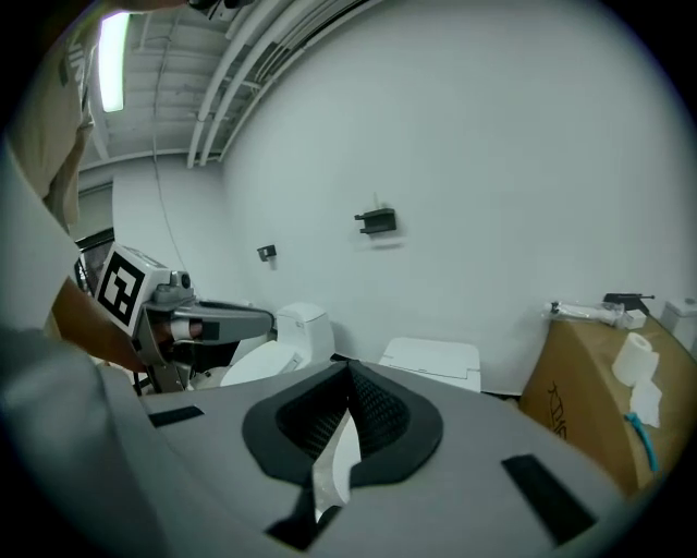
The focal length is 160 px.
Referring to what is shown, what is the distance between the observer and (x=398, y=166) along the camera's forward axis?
2.105 feet

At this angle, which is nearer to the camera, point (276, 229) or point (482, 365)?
point (482, 365)

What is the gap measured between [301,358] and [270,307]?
1.131m

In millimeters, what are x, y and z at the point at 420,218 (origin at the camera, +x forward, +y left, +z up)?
(670, -315, 283)

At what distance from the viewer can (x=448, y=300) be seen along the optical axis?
707mm

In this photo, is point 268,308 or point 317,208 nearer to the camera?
point 317,208

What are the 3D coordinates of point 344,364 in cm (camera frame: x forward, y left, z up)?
(10.3, 0.3, -5.4)

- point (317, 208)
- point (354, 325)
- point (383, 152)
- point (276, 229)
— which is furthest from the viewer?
point (276, 229)

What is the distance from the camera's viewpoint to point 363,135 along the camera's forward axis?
669 millimetres

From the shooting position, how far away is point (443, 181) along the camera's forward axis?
56.2 cm

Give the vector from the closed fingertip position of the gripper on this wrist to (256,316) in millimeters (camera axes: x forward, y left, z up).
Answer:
(57, 94, 16)

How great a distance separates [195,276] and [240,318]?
236.5cm

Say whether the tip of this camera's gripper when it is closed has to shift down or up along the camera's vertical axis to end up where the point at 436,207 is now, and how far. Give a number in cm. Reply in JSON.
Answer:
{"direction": "up", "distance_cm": 37.0}

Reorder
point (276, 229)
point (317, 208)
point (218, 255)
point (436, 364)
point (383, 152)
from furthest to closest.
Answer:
1. point (218, 255)
2. point (276, 229)
3. point (317, 208)
4. point (383, 152)
5. point (436, 364)

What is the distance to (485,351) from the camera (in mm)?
652

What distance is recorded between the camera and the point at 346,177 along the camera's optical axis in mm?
802

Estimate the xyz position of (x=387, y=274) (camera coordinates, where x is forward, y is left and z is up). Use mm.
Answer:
(853, -197, 44)

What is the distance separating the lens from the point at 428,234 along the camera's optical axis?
2.212ft

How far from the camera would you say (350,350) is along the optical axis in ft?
4.031

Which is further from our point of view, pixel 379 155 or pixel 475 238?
pixel 379 155

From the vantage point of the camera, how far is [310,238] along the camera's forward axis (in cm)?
109.6

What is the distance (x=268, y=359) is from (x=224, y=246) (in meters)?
1.877

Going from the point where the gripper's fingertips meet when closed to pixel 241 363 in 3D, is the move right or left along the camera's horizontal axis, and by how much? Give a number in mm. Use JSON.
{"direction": "left", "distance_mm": 643}

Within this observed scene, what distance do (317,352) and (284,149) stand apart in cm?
142.9

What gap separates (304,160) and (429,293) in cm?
110.5

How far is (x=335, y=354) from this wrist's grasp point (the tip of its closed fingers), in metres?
1.369

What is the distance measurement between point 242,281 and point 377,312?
6.700ft
